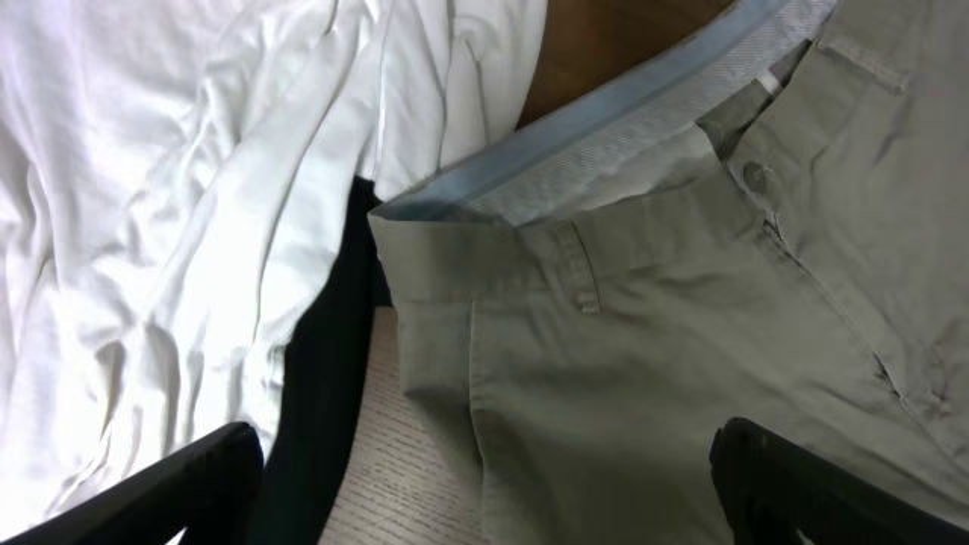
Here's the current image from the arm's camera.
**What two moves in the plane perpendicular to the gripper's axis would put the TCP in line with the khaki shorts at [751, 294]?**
right: 5.6 in; down: 2.2 in

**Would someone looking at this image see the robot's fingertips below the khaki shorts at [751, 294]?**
yes

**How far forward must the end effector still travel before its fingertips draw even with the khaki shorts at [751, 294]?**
6.4 in

